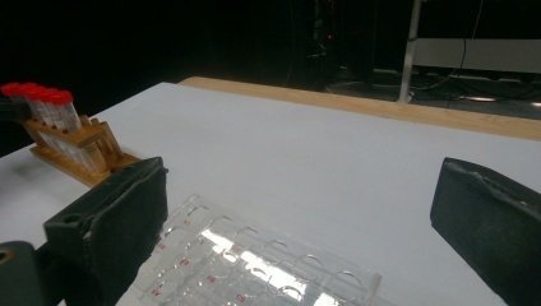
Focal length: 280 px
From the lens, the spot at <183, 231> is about 20.4 cm away.
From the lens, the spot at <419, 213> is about 27.4 cm away.
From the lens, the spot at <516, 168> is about 30.5 cm away.
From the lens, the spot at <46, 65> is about 98.9 cm away.
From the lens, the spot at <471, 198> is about 7.3 cm away.
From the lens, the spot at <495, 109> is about 151.0 cm away.
